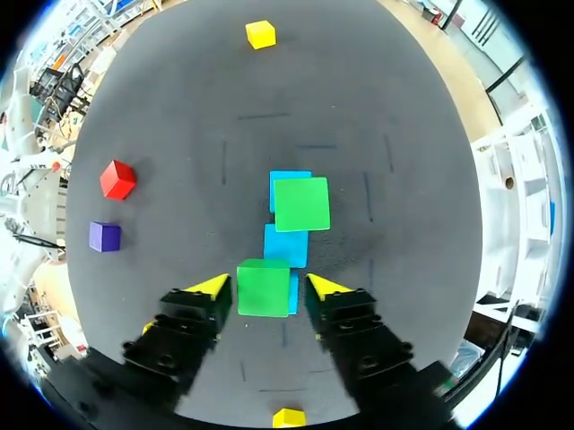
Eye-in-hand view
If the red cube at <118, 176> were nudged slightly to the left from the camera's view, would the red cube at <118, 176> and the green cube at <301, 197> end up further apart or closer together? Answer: further apart
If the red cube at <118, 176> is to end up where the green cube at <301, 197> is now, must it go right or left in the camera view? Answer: right
